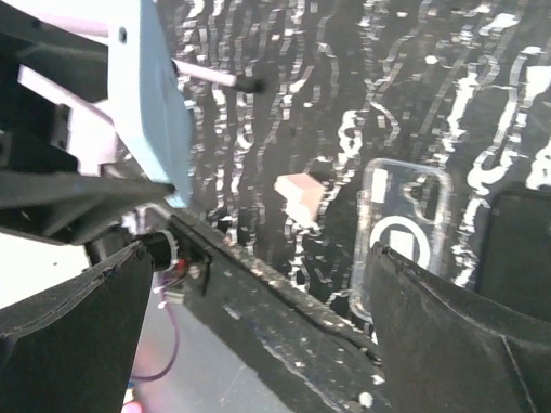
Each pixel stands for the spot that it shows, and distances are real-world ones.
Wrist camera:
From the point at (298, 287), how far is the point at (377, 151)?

18.1 cm

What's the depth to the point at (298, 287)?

The depth is 47.6 cm.

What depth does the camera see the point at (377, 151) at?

38.2 cm or so.

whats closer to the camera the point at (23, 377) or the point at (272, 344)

The closer one is the point at (23, 377).

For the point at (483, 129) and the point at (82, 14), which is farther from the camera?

Looks like the point at (82, 14).

